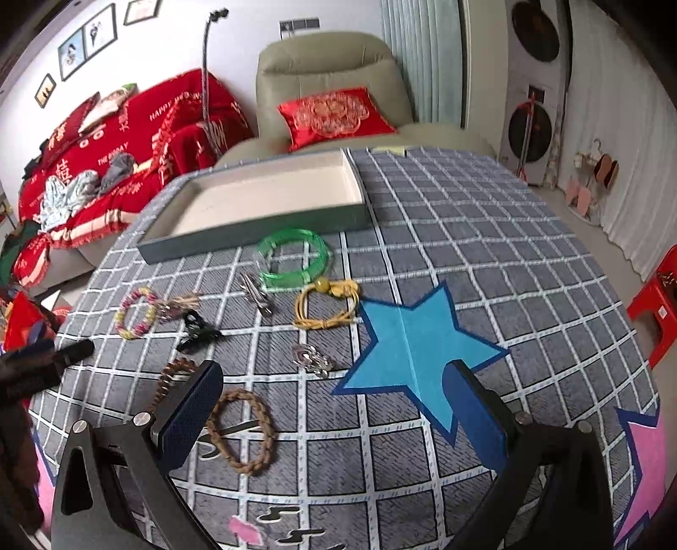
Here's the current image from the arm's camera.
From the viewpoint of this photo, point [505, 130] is 1.19m away.
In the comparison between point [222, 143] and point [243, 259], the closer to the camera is point [243, 259].
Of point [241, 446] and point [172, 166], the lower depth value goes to point [241, 446].
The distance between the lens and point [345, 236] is 0.28m.
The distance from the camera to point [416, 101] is 1.06m.
